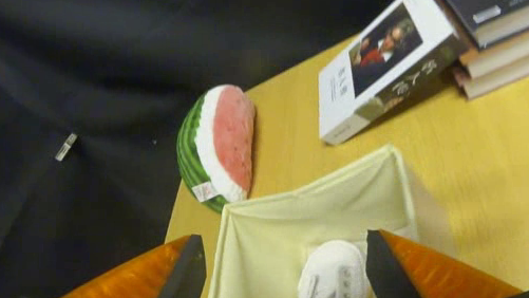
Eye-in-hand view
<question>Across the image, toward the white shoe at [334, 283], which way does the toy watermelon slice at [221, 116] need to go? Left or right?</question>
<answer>right</answer>
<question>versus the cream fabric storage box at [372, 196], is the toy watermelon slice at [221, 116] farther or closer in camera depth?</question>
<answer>farther</answer>
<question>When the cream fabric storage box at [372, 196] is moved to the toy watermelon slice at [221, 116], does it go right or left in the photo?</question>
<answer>left</answer>
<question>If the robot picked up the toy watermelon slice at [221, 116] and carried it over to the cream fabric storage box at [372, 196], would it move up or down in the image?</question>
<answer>down</answer>
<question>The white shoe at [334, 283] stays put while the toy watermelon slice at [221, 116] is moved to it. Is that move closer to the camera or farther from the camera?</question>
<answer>closer</answer>
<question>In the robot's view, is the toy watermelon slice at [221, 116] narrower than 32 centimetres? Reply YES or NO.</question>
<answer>YES</answer>
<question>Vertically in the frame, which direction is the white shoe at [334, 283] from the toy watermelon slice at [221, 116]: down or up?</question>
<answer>down</answer>
